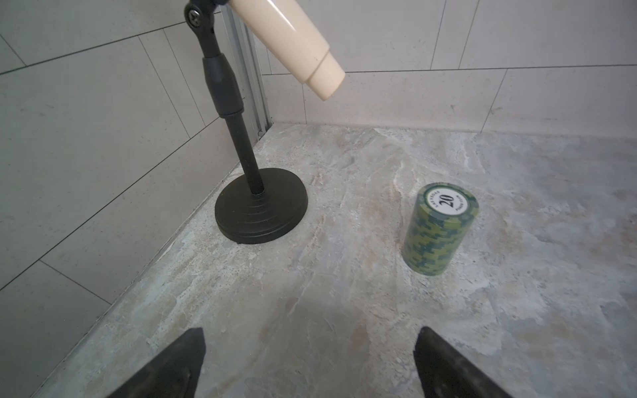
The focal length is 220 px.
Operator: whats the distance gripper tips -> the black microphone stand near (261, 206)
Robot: 178 millimeters.
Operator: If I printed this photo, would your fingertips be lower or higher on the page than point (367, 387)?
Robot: Higher.
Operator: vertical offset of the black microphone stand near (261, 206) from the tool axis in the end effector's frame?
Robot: Down 26 millimeters.
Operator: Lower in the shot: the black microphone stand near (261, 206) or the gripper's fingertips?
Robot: The gripper's fingertips.
